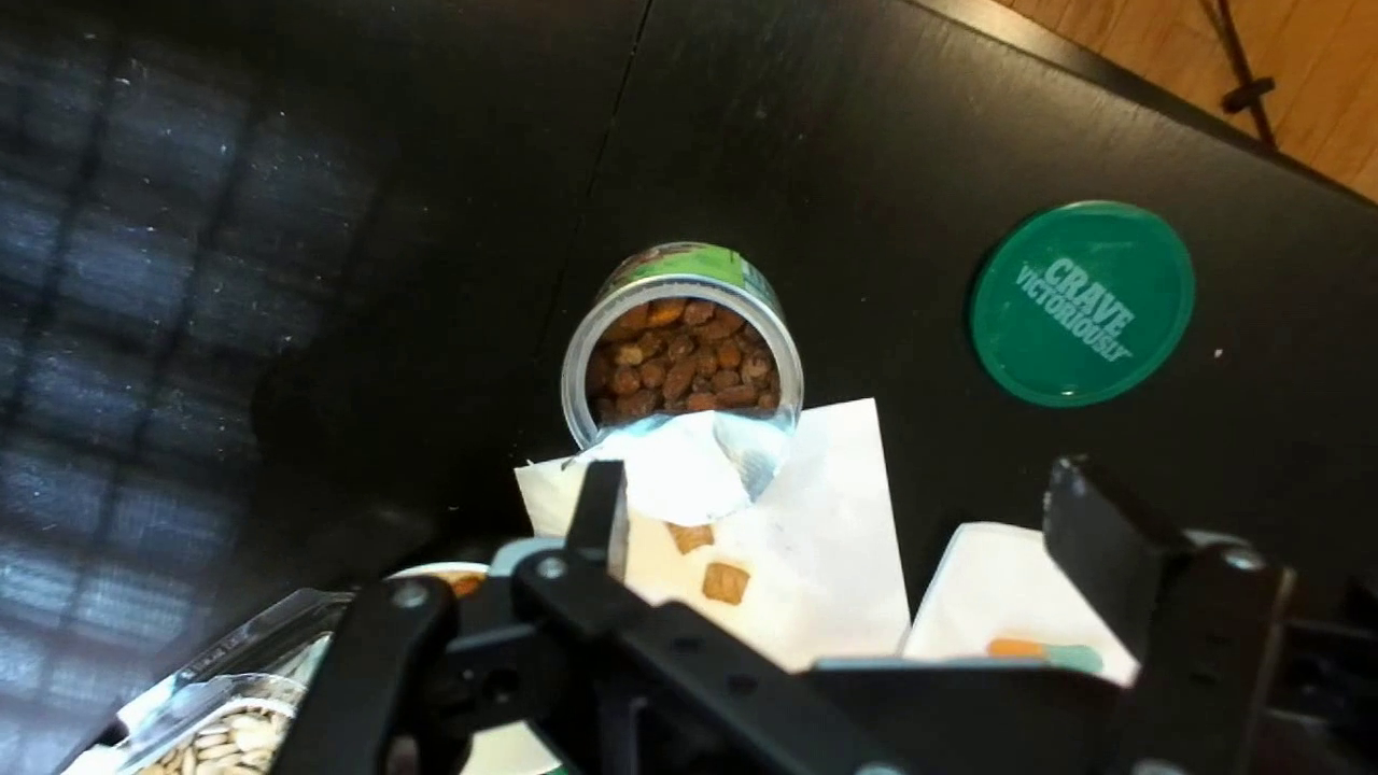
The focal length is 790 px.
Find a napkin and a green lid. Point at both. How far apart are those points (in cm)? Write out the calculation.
Napkin: at (840, 586), depth ≈ 38.1 cm
Green lid: at (1082, 361), depth ≈ 33.1 cm
Difference across the image ≈ 14.1 cm
Depth difference = 38.1 - 33.1 = 5.0 cm
Straight-line distance = sqrt(difference across the image^2 + depth difference^2) = sqrt(14.1^2 + 5.0^2) = 15.0 cm
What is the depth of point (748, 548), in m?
0.37
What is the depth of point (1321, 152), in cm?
93.6
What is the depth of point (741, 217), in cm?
32.0
